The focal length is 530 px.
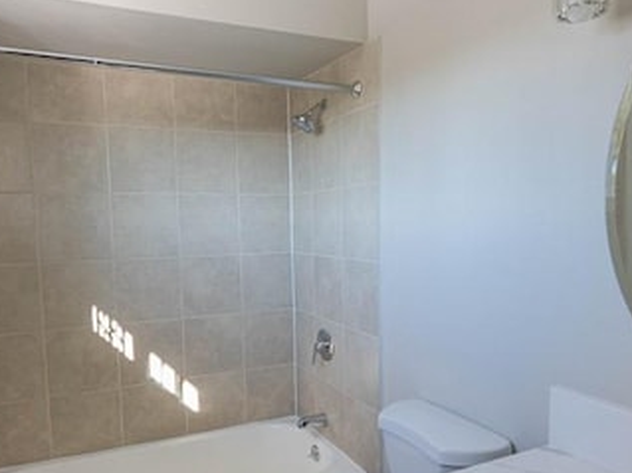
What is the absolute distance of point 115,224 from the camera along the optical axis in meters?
2.55

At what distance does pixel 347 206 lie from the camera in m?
2.33

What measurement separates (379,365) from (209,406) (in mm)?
1108

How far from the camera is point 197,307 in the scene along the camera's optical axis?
8.90 feet

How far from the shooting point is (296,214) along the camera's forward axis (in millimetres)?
2861

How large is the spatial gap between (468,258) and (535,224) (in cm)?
27

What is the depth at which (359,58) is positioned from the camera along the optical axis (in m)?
2.22

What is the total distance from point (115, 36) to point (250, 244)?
1.17m

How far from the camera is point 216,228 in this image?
9.03 feet

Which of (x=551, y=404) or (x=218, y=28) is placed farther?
(x=218, y=28)

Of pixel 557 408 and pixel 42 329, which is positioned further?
pixel 42 329

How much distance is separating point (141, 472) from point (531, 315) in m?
2.05

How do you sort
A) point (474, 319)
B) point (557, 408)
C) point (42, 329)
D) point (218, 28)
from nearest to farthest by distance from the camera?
point (557, 408)
point (474, 319)
point (218, 28)
point (42, 329)

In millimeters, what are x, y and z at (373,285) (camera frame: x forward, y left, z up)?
(2142, -237, -211)

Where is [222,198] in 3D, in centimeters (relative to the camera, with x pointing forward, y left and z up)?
(276, 48, 18)

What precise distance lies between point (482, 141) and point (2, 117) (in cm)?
200

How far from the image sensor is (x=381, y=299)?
2.09m

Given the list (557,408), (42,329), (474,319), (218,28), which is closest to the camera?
(557,408)

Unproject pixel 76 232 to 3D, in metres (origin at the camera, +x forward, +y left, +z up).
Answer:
(2.48, 1.12, 0.01)

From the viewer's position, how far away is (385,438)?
1733 mm

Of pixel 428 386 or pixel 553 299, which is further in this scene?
pixel 428 386

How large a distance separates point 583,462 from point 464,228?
0.73 metres

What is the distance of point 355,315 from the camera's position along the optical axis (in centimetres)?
228
